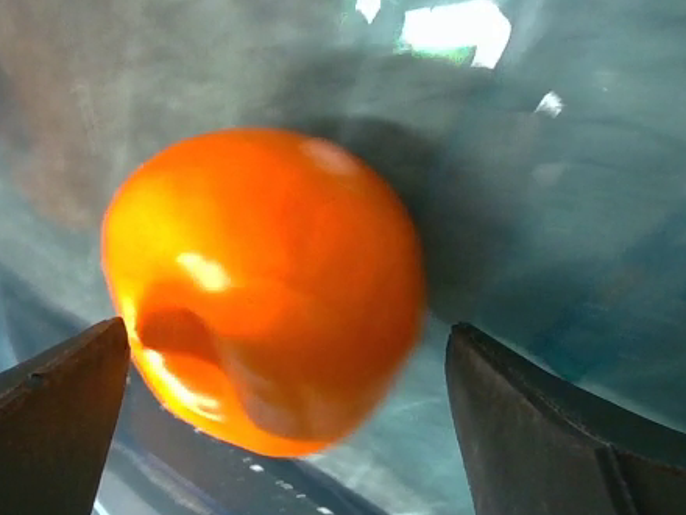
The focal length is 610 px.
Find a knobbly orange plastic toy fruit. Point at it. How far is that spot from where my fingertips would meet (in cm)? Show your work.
Where the fingertips would meet: pixel (283, 335), depth: about 14.9 cm
Knobbly orange plastic toy fruit: pixel (264, 258), depth: about 11.9 cm
Forward = object depth - fingertip depth = 11.9 - 14.9 = -3.0 cm
Right of the fingertips: about -0.3 cm
Down from the fingertips: about -1.9 cm
Distance = sqrt(forward^2 + right^2 + down^2) = sqrt((-3.0)^2 + (-0.3)^2 + (-1.9)^2) = 3.6 cm
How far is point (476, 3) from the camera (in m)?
0.118
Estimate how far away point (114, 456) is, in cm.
39.0
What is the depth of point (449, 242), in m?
0.150
